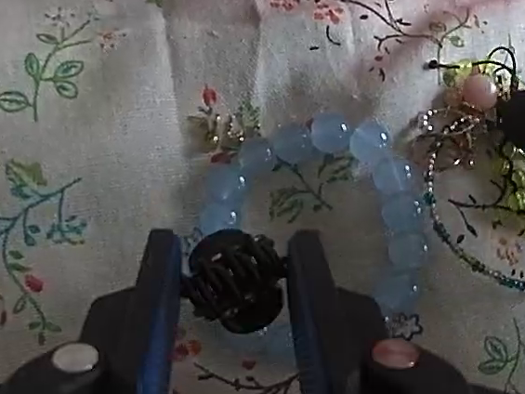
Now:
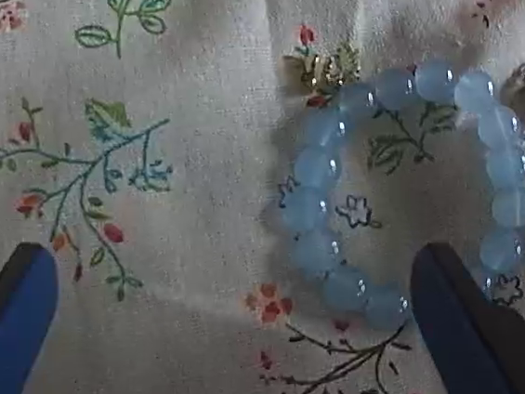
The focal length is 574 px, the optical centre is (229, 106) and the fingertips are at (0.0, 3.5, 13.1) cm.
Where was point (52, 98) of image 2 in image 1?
out of view
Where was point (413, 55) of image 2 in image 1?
[311, 110]
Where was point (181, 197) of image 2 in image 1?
[94, 249]
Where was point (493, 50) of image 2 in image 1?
[389, 102]
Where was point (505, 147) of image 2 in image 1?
[400, 193]
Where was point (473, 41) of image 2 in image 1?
[369, 94]
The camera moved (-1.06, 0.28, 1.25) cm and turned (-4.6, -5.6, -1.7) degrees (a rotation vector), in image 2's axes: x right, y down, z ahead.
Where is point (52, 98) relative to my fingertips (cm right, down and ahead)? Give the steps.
Match in image 1: out of view, so can't triangulate
Estimated depth ≈ 14.4 cm
Right of the camera ≈ -4.6 cm
Down from the camera ≈ -0.2 cm
From the fingertips = (right, down, depth) − fingertips = (-4.6, -0.2, 14.4) − (0.0, 3.5, 13.1) = (-4.6, -3.7, 1.3) cm
Between the fingers? no
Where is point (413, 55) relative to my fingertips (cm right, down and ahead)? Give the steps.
Match in image 1: (311, 110)
Lens distortion: too large to triangulate
Estimated depth ≈ 15.8 cm
Right of the camera ≈ 5.3 cm
Down from the camera ≈ -1.5 cm
From the fingertips = (right, down, depth) − fingertips = (5.3, -1.5, 15.8) − (0.0, 3.5, 13.1) = (5.3, -5.0, 2.7) cm
Between the fingers? no
